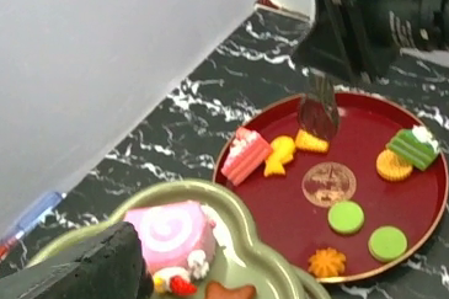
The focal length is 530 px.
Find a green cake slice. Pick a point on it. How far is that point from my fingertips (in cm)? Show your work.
Where the fingertips would meet: pixel (296, 231), depth: about 14.9 cm
Green cake slice: pixel (413, 144), depth: about 67.7 cm
Forward = object depth - fingertip depth = 67.7 - 14.9 = 52.8 cm
Right of the fingertips: about 14.0 cm
Down from the fingertips: about -4.7 cm
Distance = sqrt(forward^2 + right^2 + down^2) = sqrt(52.8^2 + 14.0^2 + (-4.7)^2) = 54.8 cm
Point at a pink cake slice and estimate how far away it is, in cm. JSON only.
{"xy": [175, 227], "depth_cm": 35.7}
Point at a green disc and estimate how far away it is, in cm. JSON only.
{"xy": [346, 212], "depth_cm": 66.7}
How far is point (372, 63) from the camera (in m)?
0.41
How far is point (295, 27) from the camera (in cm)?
92.0
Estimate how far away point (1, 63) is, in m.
0.63
